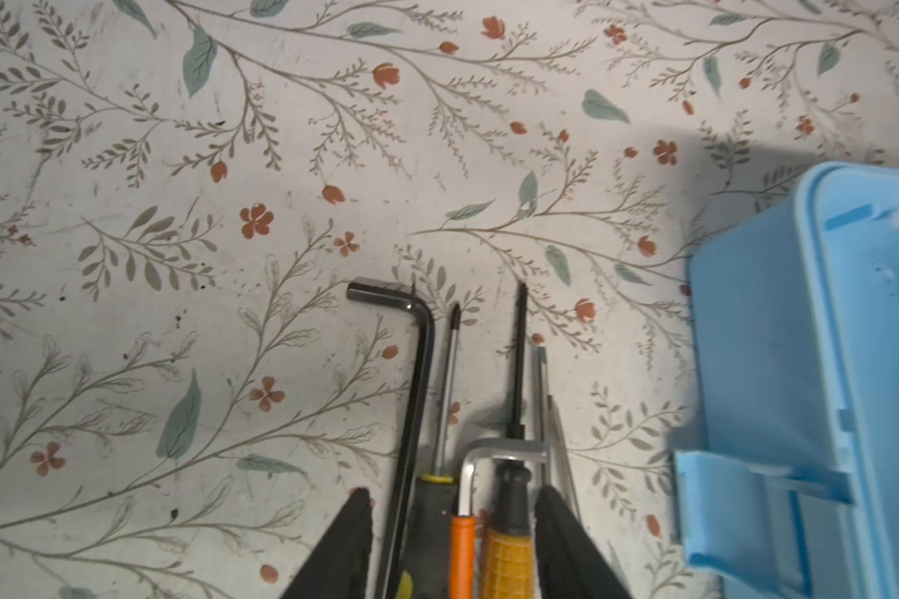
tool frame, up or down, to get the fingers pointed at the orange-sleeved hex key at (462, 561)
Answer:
down
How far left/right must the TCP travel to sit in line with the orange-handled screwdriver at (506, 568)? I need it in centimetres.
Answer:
right 2.3 cm
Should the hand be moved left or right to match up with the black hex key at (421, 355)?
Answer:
left
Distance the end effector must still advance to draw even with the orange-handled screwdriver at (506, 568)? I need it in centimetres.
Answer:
2.7 cm
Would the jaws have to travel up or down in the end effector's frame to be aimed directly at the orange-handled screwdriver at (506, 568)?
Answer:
down
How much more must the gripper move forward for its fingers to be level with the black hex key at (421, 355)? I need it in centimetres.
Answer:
8.8 cm
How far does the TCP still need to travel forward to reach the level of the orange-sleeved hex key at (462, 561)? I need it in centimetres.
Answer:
3.1 cm
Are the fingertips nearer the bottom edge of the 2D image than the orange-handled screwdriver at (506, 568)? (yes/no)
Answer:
no
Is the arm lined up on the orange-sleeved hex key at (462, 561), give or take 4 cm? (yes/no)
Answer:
no
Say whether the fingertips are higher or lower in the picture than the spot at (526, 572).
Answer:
higher
